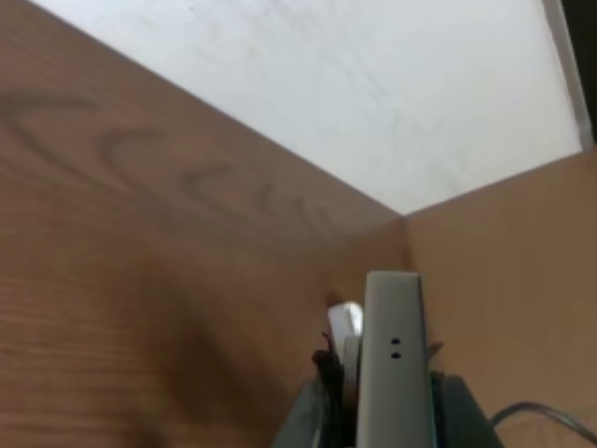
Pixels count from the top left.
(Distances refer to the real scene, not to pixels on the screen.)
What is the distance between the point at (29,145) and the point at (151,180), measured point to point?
12.7 cm
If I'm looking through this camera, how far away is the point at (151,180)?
59.4 cm
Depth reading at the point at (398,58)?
71.1 cm
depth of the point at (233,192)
71.7 cm
